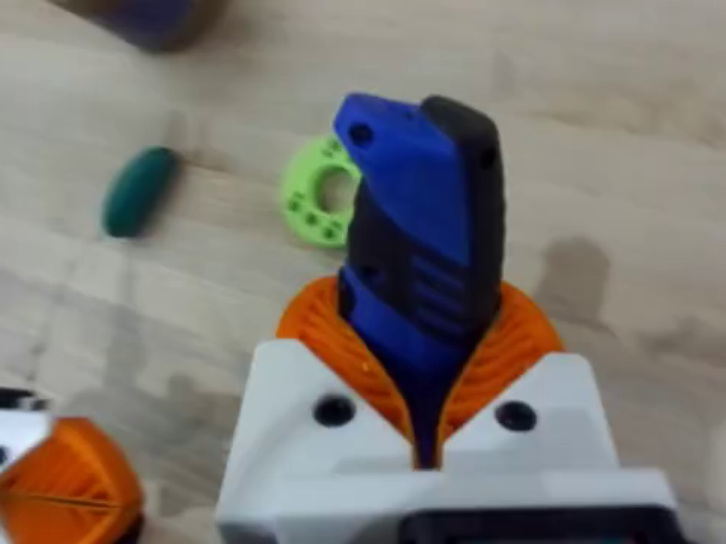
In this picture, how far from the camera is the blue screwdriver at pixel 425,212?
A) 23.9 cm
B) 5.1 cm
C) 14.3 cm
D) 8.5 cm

C

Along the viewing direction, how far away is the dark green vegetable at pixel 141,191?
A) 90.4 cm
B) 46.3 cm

B

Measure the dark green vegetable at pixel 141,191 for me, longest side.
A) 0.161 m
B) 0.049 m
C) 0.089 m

C

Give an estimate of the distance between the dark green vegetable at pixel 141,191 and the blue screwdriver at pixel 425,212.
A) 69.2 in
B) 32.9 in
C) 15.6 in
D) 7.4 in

C

